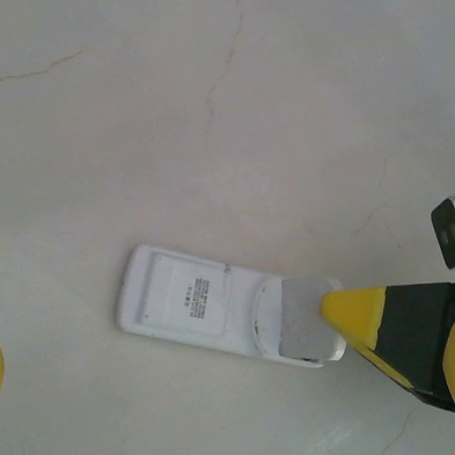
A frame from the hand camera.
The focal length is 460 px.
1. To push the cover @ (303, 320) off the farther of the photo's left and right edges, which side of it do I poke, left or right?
right
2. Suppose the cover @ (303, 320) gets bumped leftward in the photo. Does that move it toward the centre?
yes
